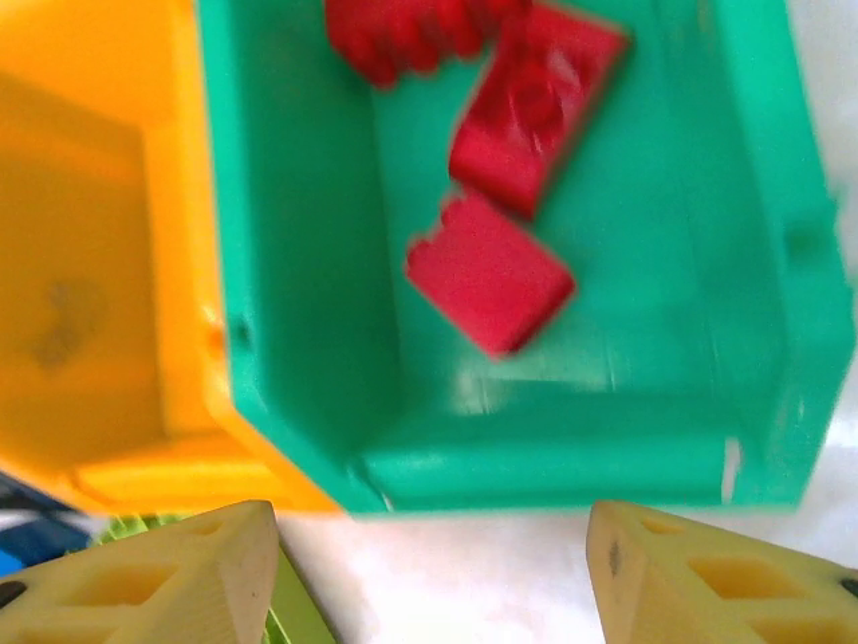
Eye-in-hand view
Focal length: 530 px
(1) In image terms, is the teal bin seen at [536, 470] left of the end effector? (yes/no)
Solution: no
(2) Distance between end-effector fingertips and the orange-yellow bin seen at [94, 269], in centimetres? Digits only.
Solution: 19.4
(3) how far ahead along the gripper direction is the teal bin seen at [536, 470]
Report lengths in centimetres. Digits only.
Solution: 3.6
